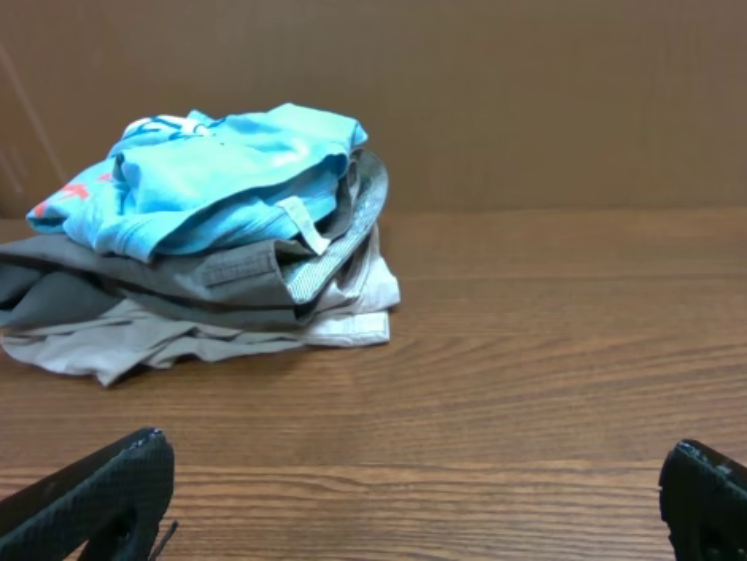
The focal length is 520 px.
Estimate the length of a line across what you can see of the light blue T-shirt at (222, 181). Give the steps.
Real size ≈ 21.0 cm
Edges: (59, 191), (342, 175)
Size in pixels = √((342 - 59)² + (191 - 175)²) = 283 px
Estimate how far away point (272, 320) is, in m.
0.356
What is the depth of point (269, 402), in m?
0.348
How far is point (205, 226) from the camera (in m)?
0.332
